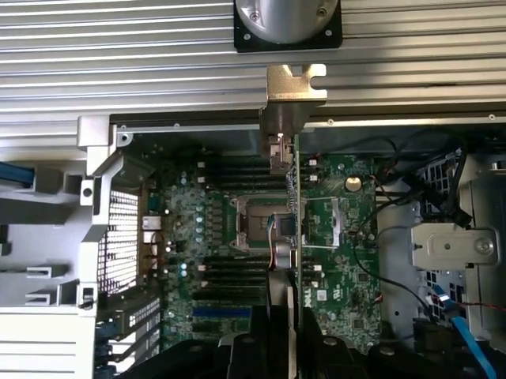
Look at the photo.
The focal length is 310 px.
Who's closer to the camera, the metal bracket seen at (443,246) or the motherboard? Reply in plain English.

That's the metal bracket.

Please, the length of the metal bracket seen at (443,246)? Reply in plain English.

It comes to about 8.4 centimeters.

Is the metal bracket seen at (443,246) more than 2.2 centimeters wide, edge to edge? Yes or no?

Yes

